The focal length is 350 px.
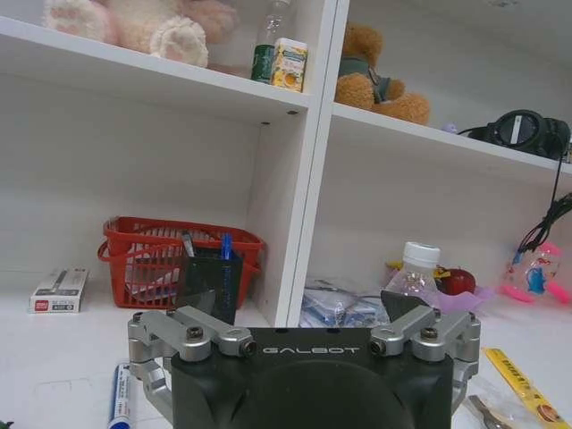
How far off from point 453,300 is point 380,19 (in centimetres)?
62.6

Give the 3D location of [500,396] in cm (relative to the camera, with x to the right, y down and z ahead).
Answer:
(26.2, 21.6, 41.7)

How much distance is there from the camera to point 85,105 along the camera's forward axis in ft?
1.984

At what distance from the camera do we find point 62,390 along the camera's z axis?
1.038ft

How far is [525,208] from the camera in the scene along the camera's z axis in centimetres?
100.8

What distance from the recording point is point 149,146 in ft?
2.129

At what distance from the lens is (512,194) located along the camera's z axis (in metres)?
0.982

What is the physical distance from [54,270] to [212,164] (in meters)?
0.328

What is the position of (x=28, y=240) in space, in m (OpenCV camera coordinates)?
(-0.441, 0.042, 0.602)

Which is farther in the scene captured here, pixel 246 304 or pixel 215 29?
pixel 246 304

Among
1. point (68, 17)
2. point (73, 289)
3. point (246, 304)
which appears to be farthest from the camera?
point (246, 304)

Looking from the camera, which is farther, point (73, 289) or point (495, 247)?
point (495, 247)

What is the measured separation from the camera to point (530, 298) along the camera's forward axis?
952mm

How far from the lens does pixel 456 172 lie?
900 mm

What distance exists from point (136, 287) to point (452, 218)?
785 millimetres

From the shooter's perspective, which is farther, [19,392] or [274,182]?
[274,182]

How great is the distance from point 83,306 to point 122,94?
1.124ft

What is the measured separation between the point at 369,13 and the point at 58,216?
752 millimetres

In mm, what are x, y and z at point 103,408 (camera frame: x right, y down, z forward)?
(-155, 166, 300)

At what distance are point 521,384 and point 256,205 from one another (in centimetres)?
48.8

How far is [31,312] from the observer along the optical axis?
457 millimetres

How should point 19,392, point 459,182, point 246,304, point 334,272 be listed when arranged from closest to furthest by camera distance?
1. point 19,392
2. point 246,304
3. point 334,272
4. point 459,182

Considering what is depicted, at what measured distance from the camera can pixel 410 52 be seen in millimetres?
812
